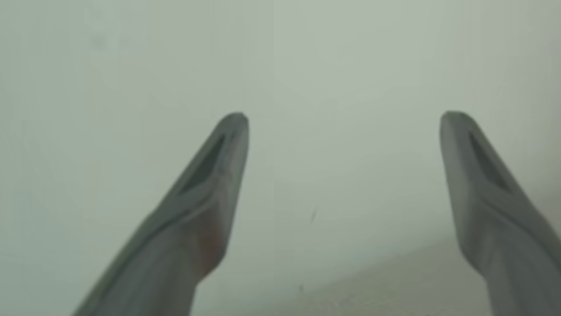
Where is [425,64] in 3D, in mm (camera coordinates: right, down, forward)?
(191, -121, 605)

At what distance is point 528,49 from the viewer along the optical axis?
2.126 ft

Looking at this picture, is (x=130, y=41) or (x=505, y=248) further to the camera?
(x=130, y=41)

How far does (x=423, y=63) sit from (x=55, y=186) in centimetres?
44.7

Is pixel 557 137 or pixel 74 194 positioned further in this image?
pixel 557 137

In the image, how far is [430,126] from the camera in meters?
0.631

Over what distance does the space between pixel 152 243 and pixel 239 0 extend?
47.5 cm

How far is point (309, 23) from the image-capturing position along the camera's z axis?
548 millimetres

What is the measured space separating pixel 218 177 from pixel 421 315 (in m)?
0.354

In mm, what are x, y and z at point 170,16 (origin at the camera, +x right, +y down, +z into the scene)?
(-112, -147, 504)

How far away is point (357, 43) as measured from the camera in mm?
571

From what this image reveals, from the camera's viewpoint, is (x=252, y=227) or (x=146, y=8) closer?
(x=146, y=8)

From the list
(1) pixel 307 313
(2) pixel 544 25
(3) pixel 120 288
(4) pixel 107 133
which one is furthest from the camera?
(2) pixel 544 25

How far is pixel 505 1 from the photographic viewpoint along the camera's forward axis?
24.23 inches

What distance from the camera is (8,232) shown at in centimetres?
51.7

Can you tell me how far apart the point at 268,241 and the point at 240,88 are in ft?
0.629

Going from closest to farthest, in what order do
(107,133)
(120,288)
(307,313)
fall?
(120,288) < (307,313) < (107,133)

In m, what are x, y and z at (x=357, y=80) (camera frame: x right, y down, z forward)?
(0.097, -0.096, 0.584)

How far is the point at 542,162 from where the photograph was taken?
2.332 feet

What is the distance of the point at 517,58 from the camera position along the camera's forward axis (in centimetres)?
64.6

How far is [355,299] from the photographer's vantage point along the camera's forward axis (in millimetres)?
438

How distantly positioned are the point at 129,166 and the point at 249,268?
0.627 ft

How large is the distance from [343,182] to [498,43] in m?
0.293
